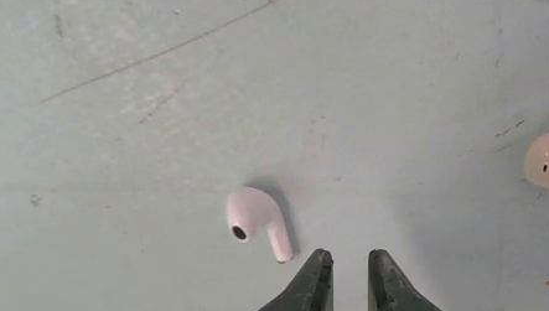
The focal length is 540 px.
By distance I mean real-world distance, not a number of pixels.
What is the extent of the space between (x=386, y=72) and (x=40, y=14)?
0.356ft

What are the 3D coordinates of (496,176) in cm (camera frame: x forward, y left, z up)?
(16.7, -7.3, -0.7)

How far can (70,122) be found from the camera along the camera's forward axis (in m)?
0.189

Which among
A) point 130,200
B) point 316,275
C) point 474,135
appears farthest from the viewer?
point 130,200

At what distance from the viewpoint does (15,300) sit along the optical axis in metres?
0.218

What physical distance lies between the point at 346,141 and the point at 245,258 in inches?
2.24

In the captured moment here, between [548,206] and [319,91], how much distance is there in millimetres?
85

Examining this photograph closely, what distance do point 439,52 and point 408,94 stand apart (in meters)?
0.016

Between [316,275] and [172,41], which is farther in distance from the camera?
[172,41]

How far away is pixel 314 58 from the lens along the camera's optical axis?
167 millimetres

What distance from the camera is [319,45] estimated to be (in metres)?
0.165

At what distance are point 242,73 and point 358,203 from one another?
0.057 metres

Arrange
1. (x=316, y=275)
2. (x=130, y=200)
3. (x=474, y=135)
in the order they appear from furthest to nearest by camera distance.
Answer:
1. (x=130, y=200)
2. (x=474, y=135)
3. (x=316, y=275)

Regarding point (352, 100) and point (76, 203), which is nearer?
point (352, 100)

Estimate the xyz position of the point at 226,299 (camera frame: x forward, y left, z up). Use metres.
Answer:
(0.200, 0.017, -0.054)

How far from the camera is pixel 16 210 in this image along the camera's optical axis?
8.04 inches

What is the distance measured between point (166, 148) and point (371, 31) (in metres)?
0.077

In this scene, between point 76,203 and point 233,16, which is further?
point 76,203

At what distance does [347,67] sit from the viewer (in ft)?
0.544

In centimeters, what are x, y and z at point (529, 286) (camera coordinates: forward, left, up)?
(17.6, -9.0, -4.6)

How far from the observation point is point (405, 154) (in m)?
0.170

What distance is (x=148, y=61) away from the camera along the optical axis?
0.177 metres

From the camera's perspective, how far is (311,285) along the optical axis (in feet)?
0.359
